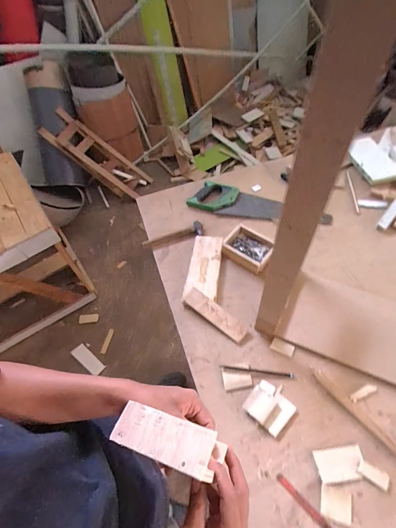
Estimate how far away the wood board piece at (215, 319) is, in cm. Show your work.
Edges: (186, 293), (246, 338)
Real span parallel to the image plane ~ 18.4 cm
Span in pixels = sqrt((246 - 186)**2 + (338 - 293)**2) = 75 px
Focal length ~ 280 px
Distance from the camera = focal length * real span / span in pixels = 280 * 18.4 / 75 = 68.7 cm
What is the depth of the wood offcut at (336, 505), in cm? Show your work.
Edges: (337, 486), (338, 524)
Real span parallel to the image plane ~ 6.9 cm
Span in pixels = sqrt((338 - 337)**2 + (524 - 486)**2) = 38 px
Distance from the camera = focal length * real span / span in pixels = 280 * 6.9 / 38 = 50.8 cm
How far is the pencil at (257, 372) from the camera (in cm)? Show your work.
Edges: (220, 366), (294, 376)
Real span parallel to the image plane ~ 16.8 cm
Span in pixels = sqrt((294 - 220)**2 + (376 - 366)**2) = 75 px
Distance from the camera = focal length * real span / span in pixels = 280 * 16.8 / 75 = 62.7 cm
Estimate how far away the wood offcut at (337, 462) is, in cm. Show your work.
Edges: (315, 465), (363, 459)
Real span parallel to the image plane ~ 9.3 cm
Span in pixels = sqrt((363 - 315)**2 + (465 - 459)**2) = 48 px
Distance from the camera = focal length * real span / span in pixels = 280 * 9.3 / 48 = 54.2 cm
